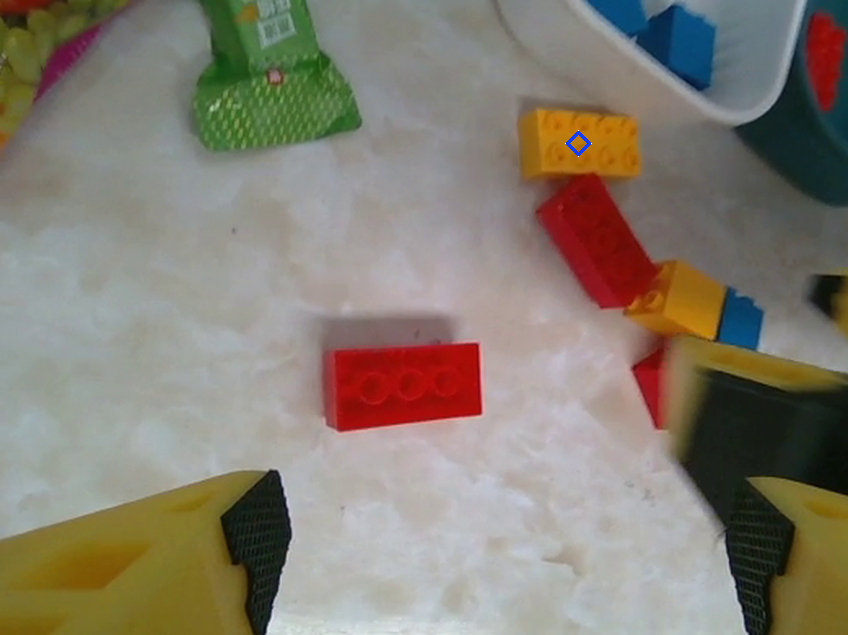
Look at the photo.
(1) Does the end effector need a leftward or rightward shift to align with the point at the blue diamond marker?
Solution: Right.
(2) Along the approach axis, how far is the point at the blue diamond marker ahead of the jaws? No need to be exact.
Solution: 25 cm.
